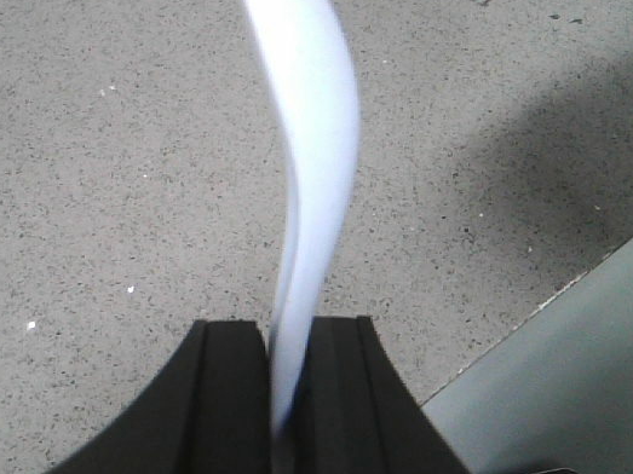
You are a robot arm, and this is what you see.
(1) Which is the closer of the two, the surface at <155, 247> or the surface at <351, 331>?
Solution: Measured from the camera, the closer of the surface at <155, 247> and the surface at <351, 331> is the surface at <351, 331>.
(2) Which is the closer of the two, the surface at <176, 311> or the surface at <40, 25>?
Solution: Measured from the camera, the closer of the surface at <176, 311> and the surface at <40, 25> is the surface at <176, 311>.
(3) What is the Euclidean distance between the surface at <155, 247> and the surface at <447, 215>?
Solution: In the real scene, the surface at <155, 247> and the surface at <447, 215> are separated by 18.8 cm, point to point.
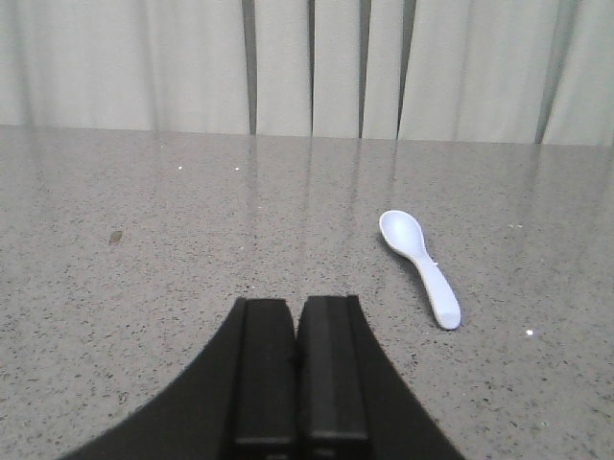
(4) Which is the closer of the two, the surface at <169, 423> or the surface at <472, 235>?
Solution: Measured from the camera, the closer of the surface at <169, 423> and the surface at <472, 235> is the surface at <169, 423>.
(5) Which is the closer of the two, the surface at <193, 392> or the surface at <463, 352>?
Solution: Measured from the camera, the closer of the surface at <193, 392> and the surface at <463, 352> is the surface at <193, 392>.
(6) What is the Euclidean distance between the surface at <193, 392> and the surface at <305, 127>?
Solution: In the real scene, the surface at <193, 392> and the surface at <305, 127> are separated by 73.4 cm, point to point.
